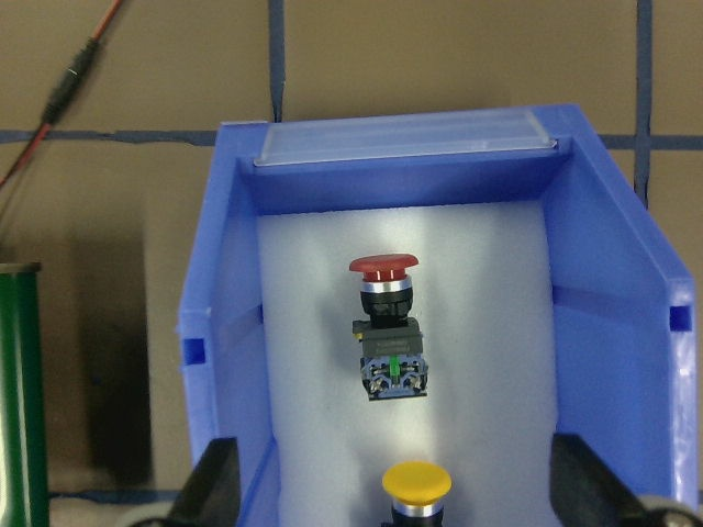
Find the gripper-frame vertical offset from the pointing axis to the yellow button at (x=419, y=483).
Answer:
down by 8.4 cm
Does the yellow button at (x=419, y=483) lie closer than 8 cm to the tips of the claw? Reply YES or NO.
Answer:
NO
